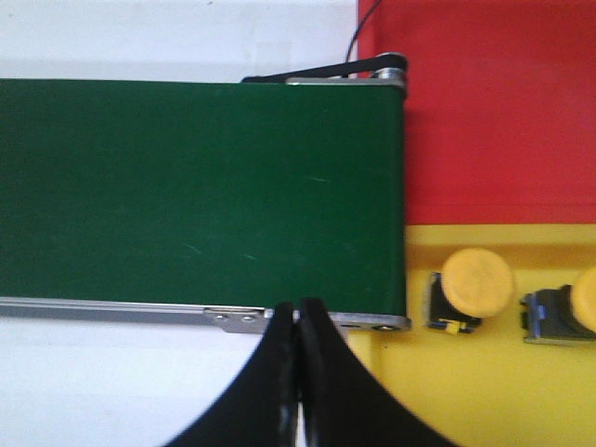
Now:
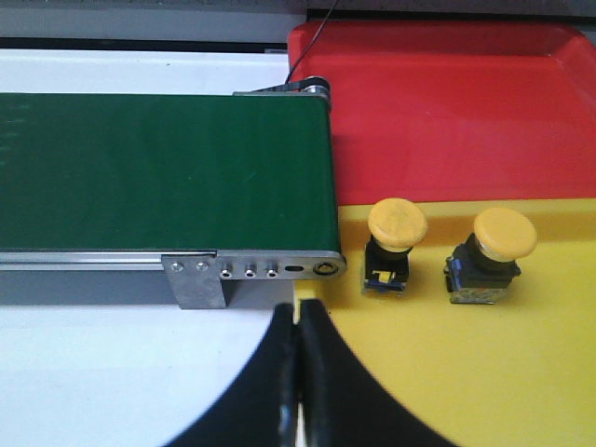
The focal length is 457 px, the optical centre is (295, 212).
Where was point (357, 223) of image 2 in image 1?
[425, 248]
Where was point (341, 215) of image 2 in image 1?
[408, 238]
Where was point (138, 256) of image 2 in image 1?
[182, 305]
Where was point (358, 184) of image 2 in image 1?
[429, 181]
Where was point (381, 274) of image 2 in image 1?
[449, 323]
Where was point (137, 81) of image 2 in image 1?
[176, 28]
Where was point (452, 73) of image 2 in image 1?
[563, 16]
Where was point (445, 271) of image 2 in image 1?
[522, 302]
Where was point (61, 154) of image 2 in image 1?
[96, 168]
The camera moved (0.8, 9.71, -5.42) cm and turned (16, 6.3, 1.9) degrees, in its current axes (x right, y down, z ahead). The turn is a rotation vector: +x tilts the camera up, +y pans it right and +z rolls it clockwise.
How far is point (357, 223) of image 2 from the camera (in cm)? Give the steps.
In image 1: (425, 248)
Lens distortion: small
Without the rotation = (425, 248) rotated by (-16, -6.3, -1.9) degrees = (381, 376)
Parallax in y = 376 − 223 = 153 px
Pixels from centre = 376 − 212 = 164 px
Depth = (focal length × move down − pixels from centre × move ahead) ÷ parallax = (457 × 9.71 − 164 × (-5.42)) ÷ 153 = (4437.47 − (-888.88)) ÷ 153 = 5326.35 ÷ 153 = 34.8 cm
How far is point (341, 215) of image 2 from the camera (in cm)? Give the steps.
In image 1: (408, 238)
Lens distortion: small
Without the rotation = (408, 238) rotated by (-16, -6.3, -1.9) degrees = (363, 367)
Parallax in y = 367 − 215 = 152 px
Pixels from centre = 367 − 212 = 155 px
Depth = (focal length × move down − pixels from centre × move ahead) ÷ parallax = (457 × 9.71 − 155 × (-5.42)) ÷ 152 = (4437.47 − (-840.1)) ÷ 152 = 5277.57 ÷ 152 = 34.7 cm
